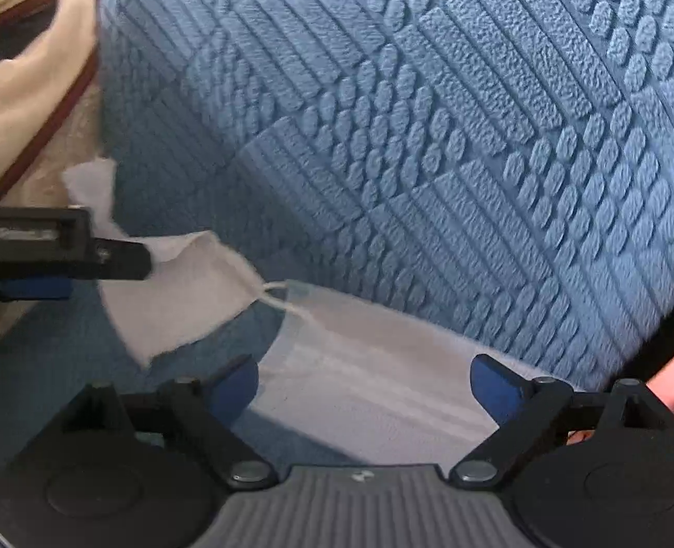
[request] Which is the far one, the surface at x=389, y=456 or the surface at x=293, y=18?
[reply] The surface at x=389, y=456.
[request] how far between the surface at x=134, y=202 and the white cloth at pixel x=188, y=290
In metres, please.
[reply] Roughly 0.081 metres.
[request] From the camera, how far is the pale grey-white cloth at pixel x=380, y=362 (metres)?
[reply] Roughly 0.199 metres.
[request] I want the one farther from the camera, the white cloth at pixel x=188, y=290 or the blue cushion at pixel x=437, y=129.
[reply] The white cloth.
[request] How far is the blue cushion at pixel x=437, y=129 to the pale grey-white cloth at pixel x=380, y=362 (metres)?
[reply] Roughly 0.121 metres.
